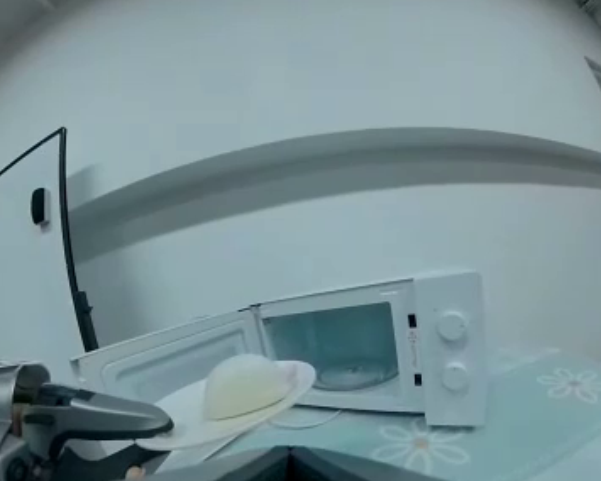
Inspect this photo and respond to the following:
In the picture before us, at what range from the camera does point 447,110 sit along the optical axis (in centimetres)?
90.4

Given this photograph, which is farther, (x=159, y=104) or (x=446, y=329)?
(x=159, y=104)

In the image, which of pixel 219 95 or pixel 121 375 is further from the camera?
pixel 219 95

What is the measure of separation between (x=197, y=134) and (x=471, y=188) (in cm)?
107.5

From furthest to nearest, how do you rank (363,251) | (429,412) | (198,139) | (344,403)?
(363,251) → (198,139) → (344,403) → (429,412)

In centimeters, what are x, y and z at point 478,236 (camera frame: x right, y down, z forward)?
(73.9, -5.3, 98.3)

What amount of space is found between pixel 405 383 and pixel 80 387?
1.704 ft

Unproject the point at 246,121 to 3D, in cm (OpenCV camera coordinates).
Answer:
(-17.1, -39.9, 84.4)

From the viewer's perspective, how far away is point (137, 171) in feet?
2.619

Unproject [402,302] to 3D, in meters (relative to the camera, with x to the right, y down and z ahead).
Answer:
(0.168, 0.095, 0.397)

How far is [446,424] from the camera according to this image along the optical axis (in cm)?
31.1

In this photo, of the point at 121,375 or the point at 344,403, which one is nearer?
the point at 121,375

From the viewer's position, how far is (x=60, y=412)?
4.00 inches

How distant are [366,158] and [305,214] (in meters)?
0.332

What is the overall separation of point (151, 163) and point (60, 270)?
445mm

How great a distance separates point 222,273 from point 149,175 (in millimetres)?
419

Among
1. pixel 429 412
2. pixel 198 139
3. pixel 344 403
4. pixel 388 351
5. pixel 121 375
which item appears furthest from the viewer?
pixel 198 139

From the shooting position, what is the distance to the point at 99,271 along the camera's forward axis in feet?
2.849

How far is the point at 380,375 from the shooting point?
488 mm

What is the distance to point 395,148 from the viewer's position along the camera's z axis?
1.014 metres

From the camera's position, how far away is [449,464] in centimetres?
23.7

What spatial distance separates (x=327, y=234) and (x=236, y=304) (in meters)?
0.415

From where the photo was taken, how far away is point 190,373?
1.251 ft
